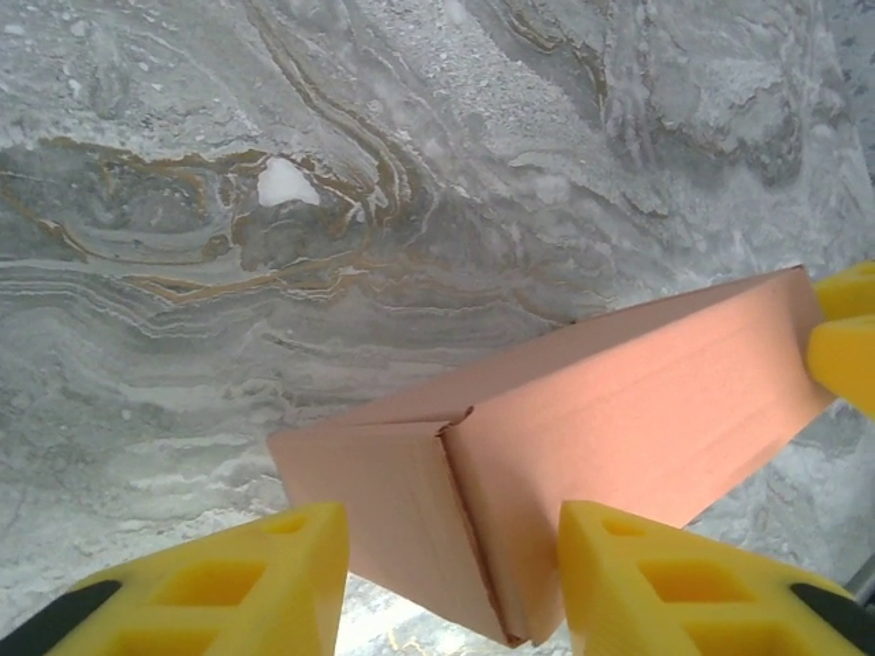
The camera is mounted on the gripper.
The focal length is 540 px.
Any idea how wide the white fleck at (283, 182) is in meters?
0.017 meters.
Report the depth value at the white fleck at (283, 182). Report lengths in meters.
0.187 meters.
